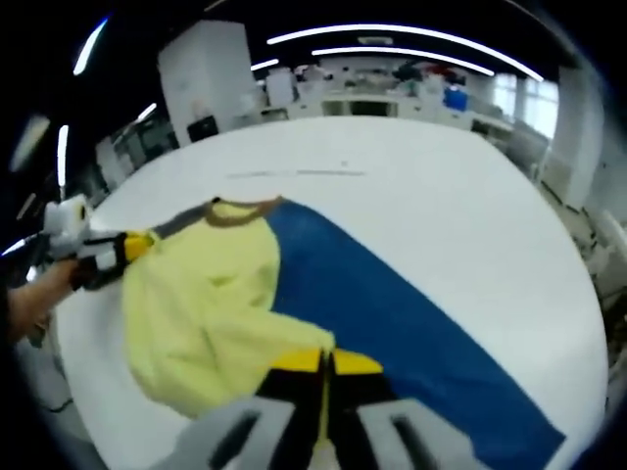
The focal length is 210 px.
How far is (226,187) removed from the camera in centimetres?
34.5

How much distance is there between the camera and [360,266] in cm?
18.0

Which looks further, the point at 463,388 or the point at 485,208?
the point at 485,208

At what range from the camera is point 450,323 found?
0.13 m

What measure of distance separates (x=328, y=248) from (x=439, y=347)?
133 millimetres

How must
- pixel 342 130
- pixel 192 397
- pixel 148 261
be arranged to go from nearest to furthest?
pixel 192 397 → pixel 148 261 → pixel 342 130

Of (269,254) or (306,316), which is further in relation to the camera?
(269,254)

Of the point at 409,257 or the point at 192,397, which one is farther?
the point at 409,257

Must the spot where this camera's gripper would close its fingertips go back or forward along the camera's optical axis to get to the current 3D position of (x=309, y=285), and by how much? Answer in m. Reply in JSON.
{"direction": "forward", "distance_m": 0.045}

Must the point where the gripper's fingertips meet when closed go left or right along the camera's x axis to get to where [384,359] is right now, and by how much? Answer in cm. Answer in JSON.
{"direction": "right", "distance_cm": 3.2}

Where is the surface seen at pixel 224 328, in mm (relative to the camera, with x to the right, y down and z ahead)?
(-62, 48, 115)

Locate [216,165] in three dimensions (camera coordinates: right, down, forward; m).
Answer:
(-0.283, -0.233, 0.464)

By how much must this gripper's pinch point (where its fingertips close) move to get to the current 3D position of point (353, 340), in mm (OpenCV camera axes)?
(11, 7, 9)

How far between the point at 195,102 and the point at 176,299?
296.5 cm

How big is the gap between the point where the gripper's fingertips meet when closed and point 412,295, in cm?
7.1

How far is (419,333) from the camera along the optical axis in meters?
0.13

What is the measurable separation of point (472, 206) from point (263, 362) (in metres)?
0.30

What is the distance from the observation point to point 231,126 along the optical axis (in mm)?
2170

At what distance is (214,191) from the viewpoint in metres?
0.34

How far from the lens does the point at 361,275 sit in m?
0.17

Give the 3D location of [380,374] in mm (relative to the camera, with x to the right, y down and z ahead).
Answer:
(27, 57, 81)

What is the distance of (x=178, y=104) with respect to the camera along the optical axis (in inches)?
68.53

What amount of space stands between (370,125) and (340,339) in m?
0.61

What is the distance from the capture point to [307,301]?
6.39 inches

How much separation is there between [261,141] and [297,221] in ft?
1.53

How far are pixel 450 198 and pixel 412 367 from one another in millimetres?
227

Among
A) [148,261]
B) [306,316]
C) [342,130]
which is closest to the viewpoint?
[306,316]
